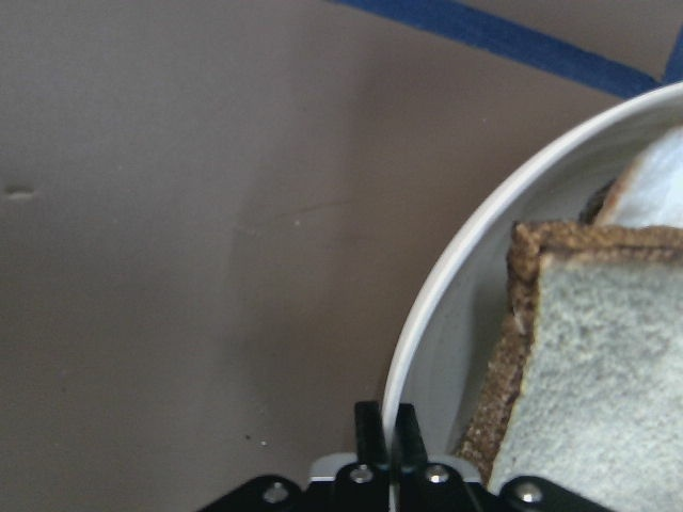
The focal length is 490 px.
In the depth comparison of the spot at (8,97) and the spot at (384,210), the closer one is the spot at (8,97).
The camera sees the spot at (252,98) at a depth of 135 millimeters.
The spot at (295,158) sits 143 millimeters from the camera.
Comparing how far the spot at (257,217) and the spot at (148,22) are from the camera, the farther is the spot at (257,217).
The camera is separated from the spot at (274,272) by 153 millimeters.
